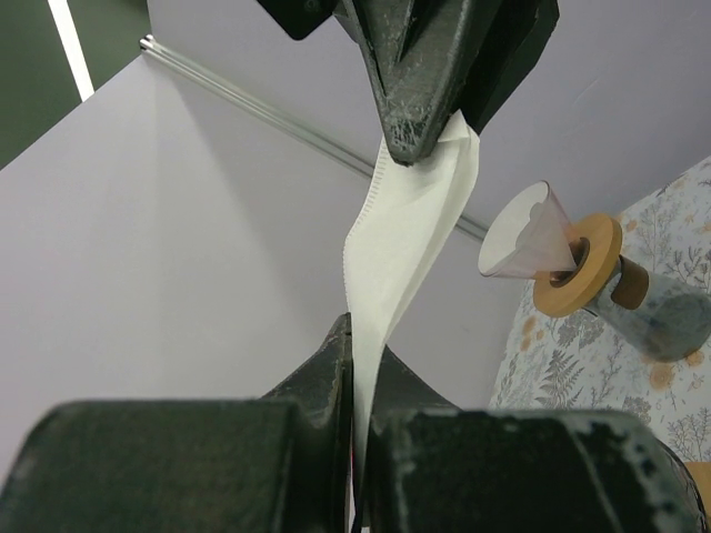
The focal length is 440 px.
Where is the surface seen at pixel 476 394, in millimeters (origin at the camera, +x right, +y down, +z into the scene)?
(207, 231, 790)

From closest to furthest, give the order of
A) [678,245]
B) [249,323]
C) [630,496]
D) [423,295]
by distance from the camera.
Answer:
[630,496] < [678,245] < [249,323] < [423,295]

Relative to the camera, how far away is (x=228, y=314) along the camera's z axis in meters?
0.729

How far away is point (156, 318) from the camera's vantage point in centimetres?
69.6

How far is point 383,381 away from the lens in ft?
0.290

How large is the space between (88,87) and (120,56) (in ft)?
0.772

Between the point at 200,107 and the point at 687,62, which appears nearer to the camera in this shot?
the point at 687,62

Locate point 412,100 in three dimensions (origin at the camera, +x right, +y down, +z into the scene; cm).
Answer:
(1.5, -5.0, 12.9)

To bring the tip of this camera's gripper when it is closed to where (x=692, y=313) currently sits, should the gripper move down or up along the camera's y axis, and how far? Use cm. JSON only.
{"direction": "down", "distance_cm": 2.7}

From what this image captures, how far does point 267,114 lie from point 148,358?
1.721 feet

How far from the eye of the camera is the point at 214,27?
2.659 feet

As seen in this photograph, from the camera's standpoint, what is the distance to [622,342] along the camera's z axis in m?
0.535

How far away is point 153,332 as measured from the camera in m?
0.686

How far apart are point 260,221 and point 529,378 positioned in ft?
1.781

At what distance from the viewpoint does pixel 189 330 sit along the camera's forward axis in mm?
702

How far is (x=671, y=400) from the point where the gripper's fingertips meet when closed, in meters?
0.432

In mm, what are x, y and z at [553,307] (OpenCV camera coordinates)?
(196, 40, 444)

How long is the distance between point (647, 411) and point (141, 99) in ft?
3.182

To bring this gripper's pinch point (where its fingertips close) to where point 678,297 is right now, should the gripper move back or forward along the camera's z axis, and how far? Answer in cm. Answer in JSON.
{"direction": "forward", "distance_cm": 29.2}

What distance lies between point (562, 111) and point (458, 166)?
653mm

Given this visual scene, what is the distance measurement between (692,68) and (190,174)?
2.614 ft

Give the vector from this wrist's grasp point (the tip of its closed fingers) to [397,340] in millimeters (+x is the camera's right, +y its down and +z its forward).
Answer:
(66, 112, 644)

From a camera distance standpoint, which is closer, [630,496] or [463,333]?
[630,496]

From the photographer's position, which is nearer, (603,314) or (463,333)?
(603,314)

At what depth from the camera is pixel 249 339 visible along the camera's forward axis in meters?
0.722

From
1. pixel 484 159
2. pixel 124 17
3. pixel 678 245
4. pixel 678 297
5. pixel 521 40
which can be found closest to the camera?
pixel 521 40

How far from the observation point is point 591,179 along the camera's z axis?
73.5 centimetres
